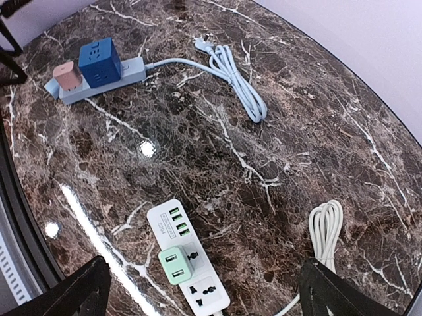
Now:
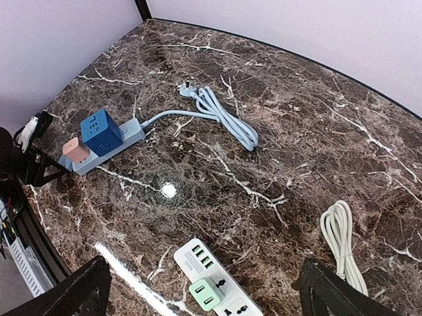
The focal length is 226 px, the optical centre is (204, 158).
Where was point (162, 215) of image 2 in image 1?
[144, 166]
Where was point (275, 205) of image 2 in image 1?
[267, 185]
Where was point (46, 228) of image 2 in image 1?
[14, 155]
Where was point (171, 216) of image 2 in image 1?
[153, 170]
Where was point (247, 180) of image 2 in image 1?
[244, 152]
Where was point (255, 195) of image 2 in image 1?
[249, 170]
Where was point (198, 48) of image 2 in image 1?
[224, 8]
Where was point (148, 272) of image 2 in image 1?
[113, 225]
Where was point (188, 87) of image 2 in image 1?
[205, 41]
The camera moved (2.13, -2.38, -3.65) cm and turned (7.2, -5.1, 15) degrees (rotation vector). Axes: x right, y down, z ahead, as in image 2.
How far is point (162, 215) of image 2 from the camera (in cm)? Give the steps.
Match in image 1: (144, 166)
Lens distortion: small
Without the rotation = (144, 166) rotated by (-7.2, 5.1, -15) degrees = (172, 207)
Shift in x = 172 - 162 = 10 px
Pixels from centre = 172 - 204 = -32 px
Depth = (focal length · move right - pixels from centre · move ahead) / shift = (226 · 2.13 - (-32) · (-3.65)) / 10 = (481.38 - 116.8) / 10 = 364.58 / 10 = 36.5 cm
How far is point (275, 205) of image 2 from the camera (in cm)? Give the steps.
Match in image 1: (267, 185)
Lens distortion: small
Without the rotation = (267, 185) rotated by (-7.2, 5.1, -15) degrees = (299, 194)
Shift in x = 299 - 275 = 24 px
Pixels from centre = 299 - 204 = 95 px
Depth = (focal length · move right - pixels from centre · move ahead) / shift = (226 · 2.13 - 95 · (-3.65)) / 24 = (481.38 - (-346.75)) / 24 = 828.13 / 24 = 34.5 cm
